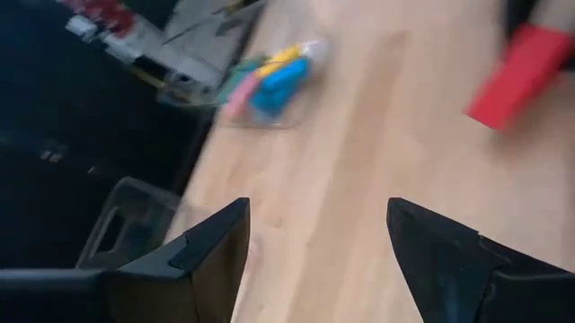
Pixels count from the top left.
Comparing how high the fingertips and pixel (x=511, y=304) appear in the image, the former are higher.
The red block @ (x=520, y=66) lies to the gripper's right.
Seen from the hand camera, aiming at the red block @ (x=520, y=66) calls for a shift up.
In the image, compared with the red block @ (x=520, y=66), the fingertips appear lower.
